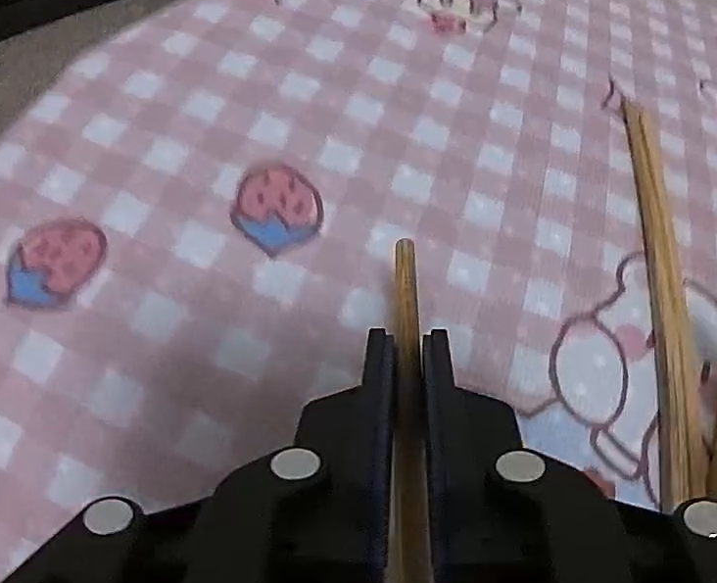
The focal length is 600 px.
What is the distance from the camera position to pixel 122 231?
0.524 ft

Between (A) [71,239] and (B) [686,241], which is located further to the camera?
(B) [686,241]

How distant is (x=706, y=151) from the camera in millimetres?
223

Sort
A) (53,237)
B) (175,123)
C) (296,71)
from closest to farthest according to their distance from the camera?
1. (53,237)
2. (175,123)
3. (296,71)

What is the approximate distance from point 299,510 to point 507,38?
0.219 m

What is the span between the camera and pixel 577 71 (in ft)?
0.765

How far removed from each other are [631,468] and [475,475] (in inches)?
3.59

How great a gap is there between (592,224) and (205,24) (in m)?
0.158

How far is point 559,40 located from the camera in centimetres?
24.2

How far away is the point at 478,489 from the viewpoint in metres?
0.081

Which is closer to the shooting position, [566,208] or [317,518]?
[317,518]

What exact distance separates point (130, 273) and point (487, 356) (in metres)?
0.097

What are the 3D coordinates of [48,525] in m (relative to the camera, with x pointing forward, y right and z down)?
(0.119, -0.071, 0.056)

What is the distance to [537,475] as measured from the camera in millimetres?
78

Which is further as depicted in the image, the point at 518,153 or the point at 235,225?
the point at 518,153

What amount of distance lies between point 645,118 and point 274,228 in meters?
0.158

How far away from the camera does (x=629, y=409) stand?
6.24 inches

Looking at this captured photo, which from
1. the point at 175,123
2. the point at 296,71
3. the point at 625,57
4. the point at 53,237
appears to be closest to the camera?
the point at 53,237

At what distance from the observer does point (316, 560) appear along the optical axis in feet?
0.238

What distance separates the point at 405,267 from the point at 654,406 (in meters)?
0.084

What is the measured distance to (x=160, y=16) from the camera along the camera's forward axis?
0.207 metres

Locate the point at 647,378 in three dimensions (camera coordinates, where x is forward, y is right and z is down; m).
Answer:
(0.164, 0.084, 0.028)

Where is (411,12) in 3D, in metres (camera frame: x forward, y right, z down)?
(0.233, 0.021, -0.116)
